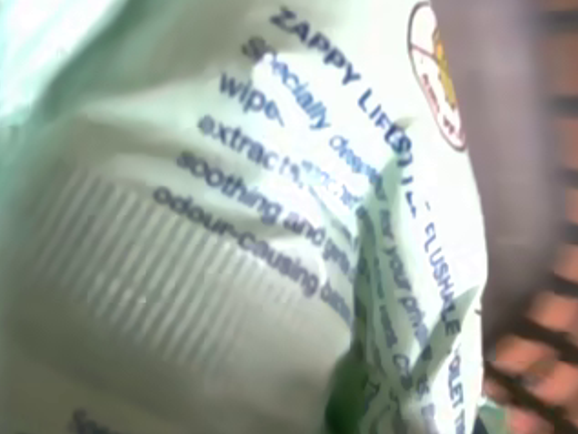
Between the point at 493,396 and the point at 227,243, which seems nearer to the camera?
the point at 227,243

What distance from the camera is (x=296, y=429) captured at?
0.073 meters

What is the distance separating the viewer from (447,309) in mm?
74

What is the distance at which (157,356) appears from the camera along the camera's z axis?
2.58 inches

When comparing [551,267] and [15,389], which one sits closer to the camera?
[15,389]

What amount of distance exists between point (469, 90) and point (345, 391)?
0.196 m

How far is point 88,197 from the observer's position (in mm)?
64

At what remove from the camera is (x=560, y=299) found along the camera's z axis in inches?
10.51

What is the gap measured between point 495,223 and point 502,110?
0.173 feet

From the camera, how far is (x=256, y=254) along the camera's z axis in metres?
0.068

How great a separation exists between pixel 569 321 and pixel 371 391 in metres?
0.218

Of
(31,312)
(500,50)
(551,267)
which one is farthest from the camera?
(551,267)

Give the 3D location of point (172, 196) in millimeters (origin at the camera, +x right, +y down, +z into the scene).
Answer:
(-13, -2, 65)

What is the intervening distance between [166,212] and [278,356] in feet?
0.070

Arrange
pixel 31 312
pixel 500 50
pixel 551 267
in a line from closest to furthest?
pixel 31 312 < pixel 500 50 < pixel 551 267

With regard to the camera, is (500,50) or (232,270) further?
(500,50)

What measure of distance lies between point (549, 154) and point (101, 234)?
0.777ft

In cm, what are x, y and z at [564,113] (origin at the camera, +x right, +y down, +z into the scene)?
(11.5, -4.3, 24.1)

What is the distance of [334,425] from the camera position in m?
0.076

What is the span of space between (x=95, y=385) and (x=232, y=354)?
0.015 m

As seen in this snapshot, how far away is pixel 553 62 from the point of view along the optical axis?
0.765ft

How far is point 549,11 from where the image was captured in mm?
224

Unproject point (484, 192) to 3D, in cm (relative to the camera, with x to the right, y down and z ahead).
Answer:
(8.8, -1.1, 26.2)
